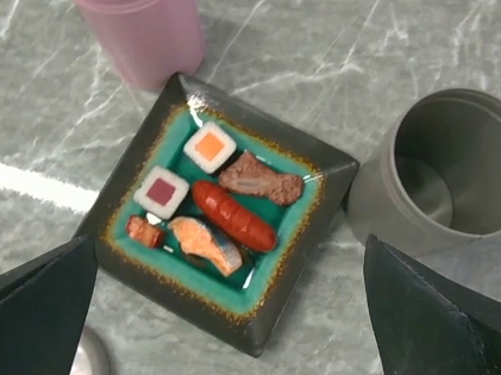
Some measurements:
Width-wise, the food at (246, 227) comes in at 1.1 inches.
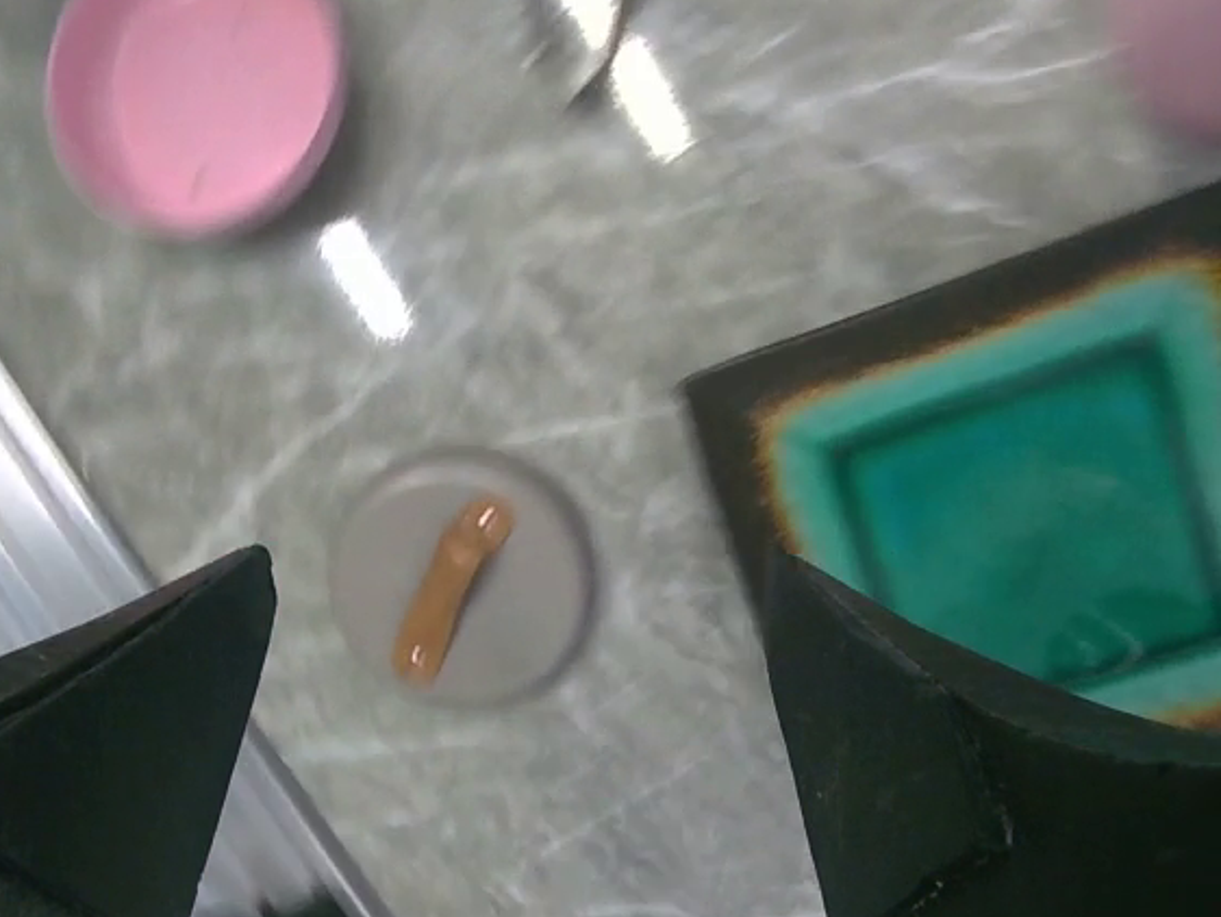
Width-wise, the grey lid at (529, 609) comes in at 4.2 inches.
